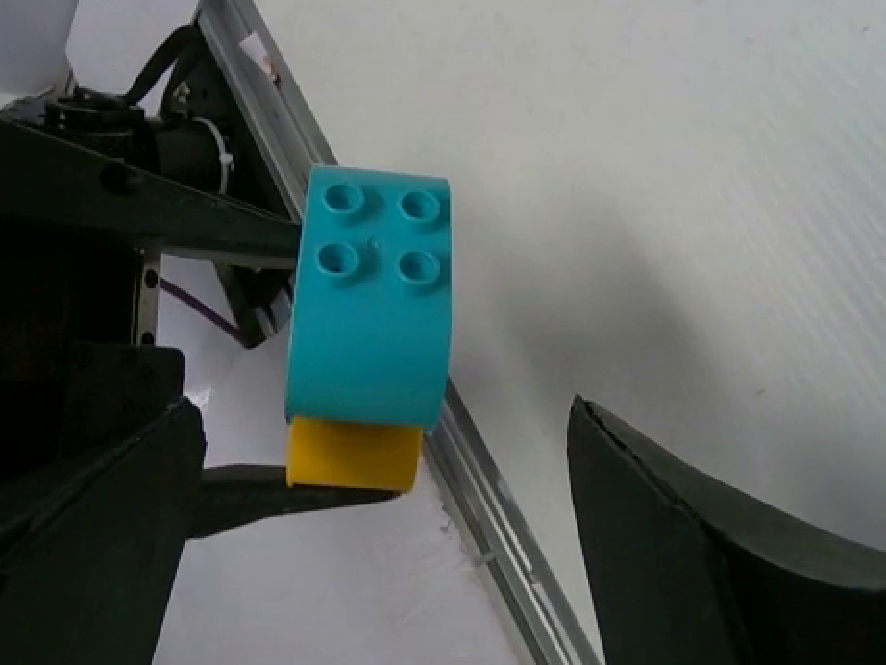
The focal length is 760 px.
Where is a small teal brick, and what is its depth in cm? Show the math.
Pixel: (371, 298)
Opposite edges: (364, 421), (382, 174)
Span in pixels = √((382 - 364)² + (421 - 174)²) = 248 px
Real span ≈ 5.3 cm
Distance = focal length · real span / span in pixels = 760 · 5.3 / 248 = 16.2 cm
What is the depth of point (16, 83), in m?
0.743
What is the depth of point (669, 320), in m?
0.293
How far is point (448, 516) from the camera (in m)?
0.396
